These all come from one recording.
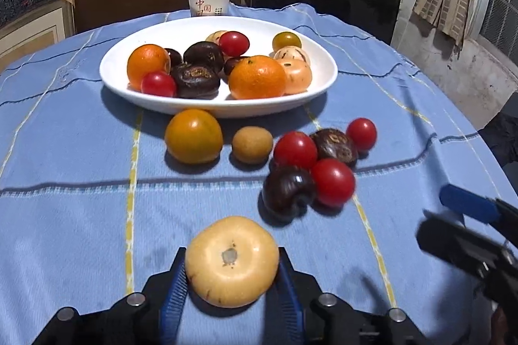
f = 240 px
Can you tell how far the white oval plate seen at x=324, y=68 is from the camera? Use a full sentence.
The distance from the camera to the white oval plate seen at x=324, y=68 comes out to 22.3 centimetres.
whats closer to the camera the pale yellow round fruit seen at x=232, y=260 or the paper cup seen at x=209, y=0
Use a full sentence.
The pale yellow round fruit seen at x=232, y=260 and the paper cup seen at x=209, y=0 differ in depth, and the closer of them is the pale yellow round fruit.
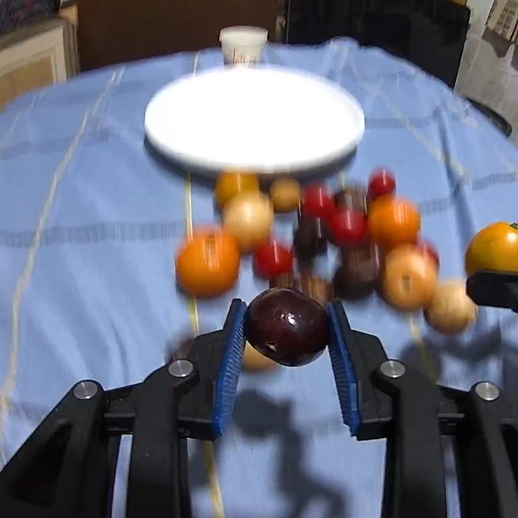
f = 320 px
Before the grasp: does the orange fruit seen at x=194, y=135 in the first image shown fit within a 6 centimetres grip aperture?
yes
